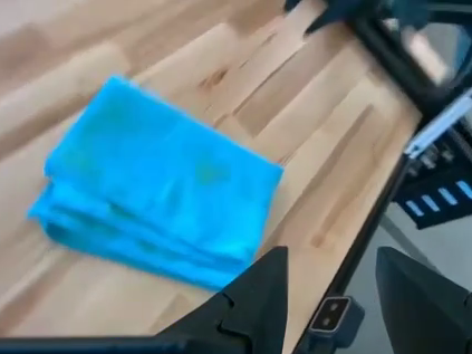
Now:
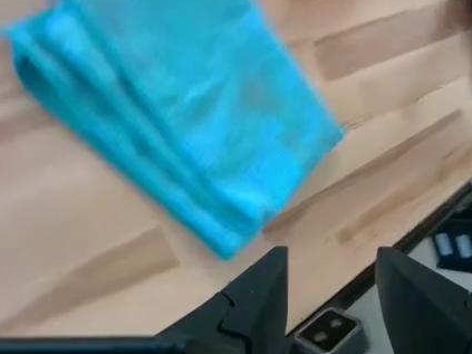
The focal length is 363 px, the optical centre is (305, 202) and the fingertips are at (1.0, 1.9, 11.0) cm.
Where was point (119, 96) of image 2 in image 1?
[117, 218]
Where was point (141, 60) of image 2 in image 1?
[120, 189]
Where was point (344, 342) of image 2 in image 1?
[343, 316]
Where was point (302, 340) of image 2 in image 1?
[315, 329]
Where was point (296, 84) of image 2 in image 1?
[233, 151]
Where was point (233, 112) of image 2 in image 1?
[196, 192]
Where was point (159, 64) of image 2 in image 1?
[132, 185]
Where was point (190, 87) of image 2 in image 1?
[160, 190]
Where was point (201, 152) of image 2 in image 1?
[186, 230]
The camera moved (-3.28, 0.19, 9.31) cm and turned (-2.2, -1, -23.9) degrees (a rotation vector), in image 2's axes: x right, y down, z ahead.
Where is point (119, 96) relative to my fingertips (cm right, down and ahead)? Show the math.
Same point in image 1: (117, 218)
Lens distortion: small
Corrected for the turn = (117, 218) rotated by (2.2, 1, 23.9) degrees = (137, 129)
Shift in y = 129 - 96 = 33 px
Pixels from centre = 129 - 202 = -73 px
Depth = (focal length * move down - pixels from centre * move ahead) / shift = (363 * 0.19 - (-73) * 9.31) / 33 = (68.97 - (-679.63)) / 33 = 748.6 / 33 = 22.7 cm
Right of the camera = (x - centre x) * depth / focal length = (119 - 305) * 22.7 / 363 = -11.6 cm
Down from the camera = (y - centre y) * depth / focal length = (96 - 202) * 22.7 / 363 = -6.6 cm
From the fingertips = (right, down, depth) - fingertips = (-11.6, -6.6, 22.7) - (1.0, 1.9, 11.0) = (-12.6, -8.5, 11.7) cm
Would closing now pinch that exact spot? no
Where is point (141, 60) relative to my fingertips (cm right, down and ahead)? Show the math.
Same point in image 1: (120, 189)
Lens distortion: small
Corrected for the turn = (120, 189) rotated by (2.2, 1, 23.9) degrees = (151, 103)
Shift in y = 103 - 60 = 43 px
Pixels from centre = 103 - 202 = -99 px
Depth = (focal length * move down - pixels from centre * move ahead) / shift = (363 * 0.19 - (-99) * 9.31) / 43 = (68.97 - (-921.69)) / 43 = 990.66 / 43 = 23.0 cm
Right of the camera = (x - centre x) * depth / focal length = (141 - 305) * 23.0 / 363 = -10.4 cm
Down from the camera = (y - centre y) * depth / focal length = (60 - 202) * 23.0 / 363 = -9.0 cm
From the fingertips = (right, down, depth) - fingertips = (-10.4, -9.0, 23.0) - (1.0, 1.9, 11.0) = (-11.4, -10.9, 12.0) cm
Would closing now pinch that exact spot? no
